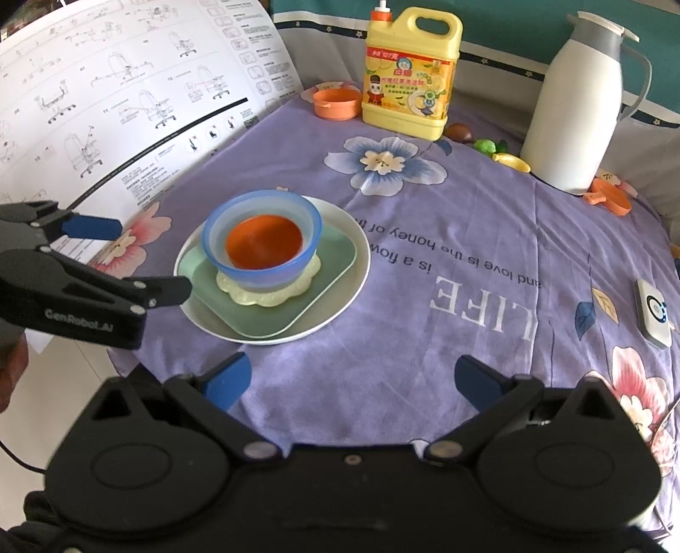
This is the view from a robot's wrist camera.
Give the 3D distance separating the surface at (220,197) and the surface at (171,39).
0.406 meters
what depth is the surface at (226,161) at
0.438 meters
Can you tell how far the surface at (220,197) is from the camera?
0.380 meters
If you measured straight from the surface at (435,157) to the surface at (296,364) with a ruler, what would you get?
0.380 meters
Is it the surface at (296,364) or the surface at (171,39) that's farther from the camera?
the surface at (171,39)
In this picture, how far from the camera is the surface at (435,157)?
0.456 meters
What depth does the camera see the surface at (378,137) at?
0.490 meters
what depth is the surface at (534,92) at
0.461 meters
